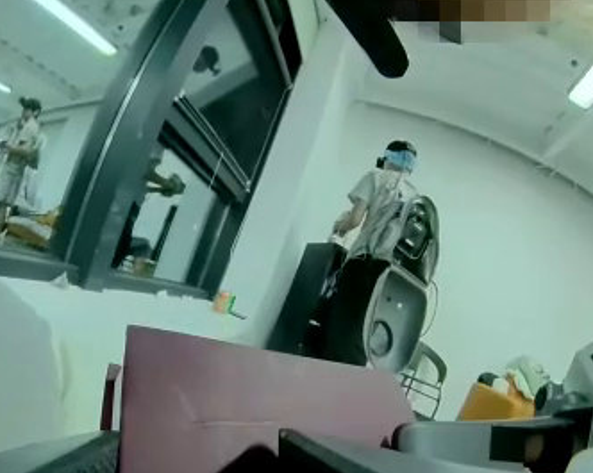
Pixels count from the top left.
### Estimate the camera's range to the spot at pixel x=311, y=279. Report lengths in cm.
209.0 centimeters

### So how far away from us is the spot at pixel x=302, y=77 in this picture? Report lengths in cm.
185.5 centimeters

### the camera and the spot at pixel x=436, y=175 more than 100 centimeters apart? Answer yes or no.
Yes

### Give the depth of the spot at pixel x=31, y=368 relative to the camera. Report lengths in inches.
7.0 inches

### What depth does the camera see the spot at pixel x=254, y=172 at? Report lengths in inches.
65.6 inches

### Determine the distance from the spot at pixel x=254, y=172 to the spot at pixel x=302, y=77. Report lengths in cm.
79.2 centimeters

